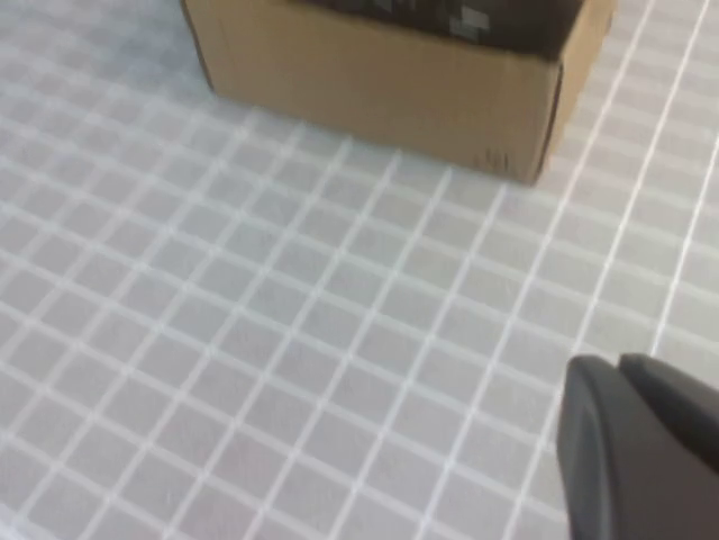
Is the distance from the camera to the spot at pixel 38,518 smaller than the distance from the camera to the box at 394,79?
Yes.

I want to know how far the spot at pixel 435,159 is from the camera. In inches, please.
Approx. 22.9in.

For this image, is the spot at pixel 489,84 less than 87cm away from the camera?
Yes.

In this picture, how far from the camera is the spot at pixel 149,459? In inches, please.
Approx. 18.1in.

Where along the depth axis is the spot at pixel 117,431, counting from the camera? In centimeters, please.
Approx. 47.2cm.

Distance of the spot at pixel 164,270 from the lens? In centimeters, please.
Approx. 54.2cm.

